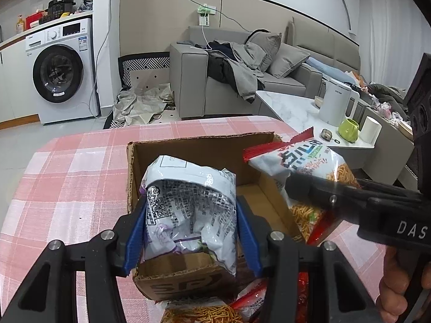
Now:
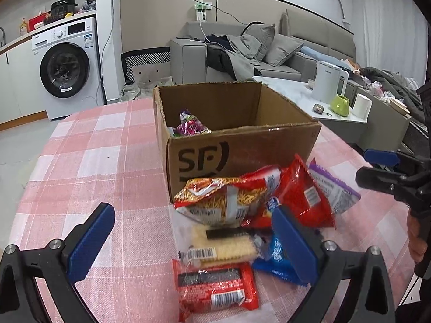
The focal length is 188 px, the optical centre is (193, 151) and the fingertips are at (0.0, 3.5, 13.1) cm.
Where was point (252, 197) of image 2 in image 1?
out of view
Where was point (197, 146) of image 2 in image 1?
[176, 282]
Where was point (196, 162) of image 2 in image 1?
[176, 287]
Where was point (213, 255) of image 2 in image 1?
out of view
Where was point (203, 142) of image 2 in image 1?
[185, 279]
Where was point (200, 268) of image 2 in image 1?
out of view
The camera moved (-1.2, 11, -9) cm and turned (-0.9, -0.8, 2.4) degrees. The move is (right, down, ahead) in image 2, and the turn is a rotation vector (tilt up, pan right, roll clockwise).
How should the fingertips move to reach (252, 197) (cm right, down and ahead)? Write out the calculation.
Match in image 1: out of view, so can't triangulate
Depth: about 19.0 cm
Right of the camera: about 6.4 cm
Down from the camera: about 5.0 cm
Offset = (right, down, depth) - fingertips = (6.4, 5.0, 19.0) - (0.0, 3.5, 13.1) = (6.4, 1.5, 5.9) cm
Would the fingertips close on that exact spot? no
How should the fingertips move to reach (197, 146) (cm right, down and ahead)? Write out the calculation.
Match in image 1: (176, 282)
Lens distortion: too large to triangulate
Depth: about 21.5 cm
Right of the camera = (x - centre x) * depth / focal length = (197 - 193) * 21.5 / 188 = 0.5 cm
Down from the camera = (y - centre y) * depth / focal length = (146 - 151) * 21.5 / 188 = -0.6 cm
Offset = (right, down, depth) - fingertips = (0.5, -0.6, 21.5) - (0.0, 3.5, 13.1) = (0.5, -4.1, 8.4) cm
Would the fingertips close on that exact spot? no
